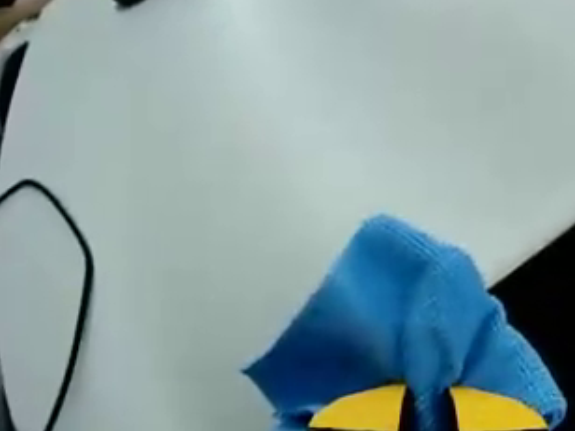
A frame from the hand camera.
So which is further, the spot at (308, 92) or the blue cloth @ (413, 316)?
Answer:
The spot at (308, 92)
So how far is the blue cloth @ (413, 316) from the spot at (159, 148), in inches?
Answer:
7 inches
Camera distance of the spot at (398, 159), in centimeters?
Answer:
17 centimeters
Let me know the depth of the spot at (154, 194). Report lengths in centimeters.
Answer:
20 centimeters
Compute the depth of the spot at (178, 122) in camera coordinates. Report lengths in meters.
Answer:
0.22 meters
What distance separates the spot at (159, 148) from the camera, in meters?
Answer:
0.21 meters
